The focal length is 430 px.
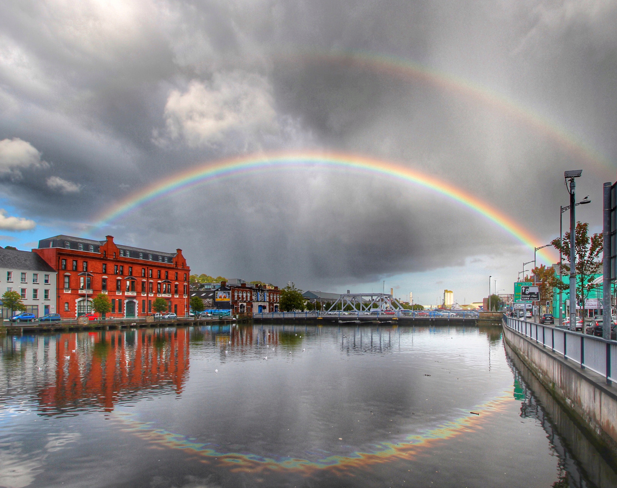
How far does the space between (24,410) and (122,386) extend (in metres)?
5.56

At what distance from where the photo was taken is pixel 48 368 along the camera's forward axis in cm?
2836

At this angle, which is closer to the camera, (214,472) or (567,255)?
(214,472)

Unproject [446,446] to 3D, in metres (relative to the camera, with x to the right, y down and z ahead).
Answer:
(4.25, 6.25, 13.27)

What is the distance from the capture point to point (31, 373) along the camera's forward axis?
2623 centimetres

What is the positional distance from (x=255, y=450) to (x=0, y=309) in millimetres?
75545

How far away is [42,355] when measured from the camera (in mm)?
35281

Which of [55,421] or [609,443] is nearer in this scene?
[609,443]

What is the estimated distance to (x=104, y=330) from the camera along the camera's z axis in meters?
72.6

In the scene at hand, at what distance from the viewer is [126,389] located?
71.8 ft

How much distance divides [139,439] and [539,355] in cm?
2047

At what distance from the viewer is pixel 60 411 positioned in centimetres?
1722

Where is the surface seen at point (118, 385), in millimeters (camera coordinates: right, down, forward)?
(-10062, 7510, 22797)

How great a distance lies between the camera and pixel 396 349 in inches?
1831

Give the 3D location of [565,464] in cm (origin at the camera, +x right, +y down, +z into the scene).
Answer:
(717, 614, 1199)

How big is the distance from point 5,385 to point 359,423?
1936 centimetres

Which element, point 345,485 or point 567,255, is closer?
point 345,485

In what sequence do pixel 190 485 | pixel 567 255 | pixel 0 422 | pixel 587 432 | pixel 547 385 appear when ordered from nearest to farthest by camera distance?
pixel 190 485
pixel 587 432
pixel 0 422
pixel 547 385
pixel 567 255

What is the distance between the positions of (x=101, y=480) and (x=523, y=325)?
33430mm

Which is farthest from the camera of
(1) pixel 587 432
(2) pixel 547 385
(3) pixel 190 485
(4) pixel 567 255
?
(4) pixel 567 255

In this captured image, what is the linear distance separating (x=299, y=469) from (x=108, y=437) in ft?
22.3

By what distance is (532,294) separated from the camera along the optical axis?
4184 centimetres

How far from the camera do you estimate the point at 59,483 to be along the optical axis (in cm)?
1064
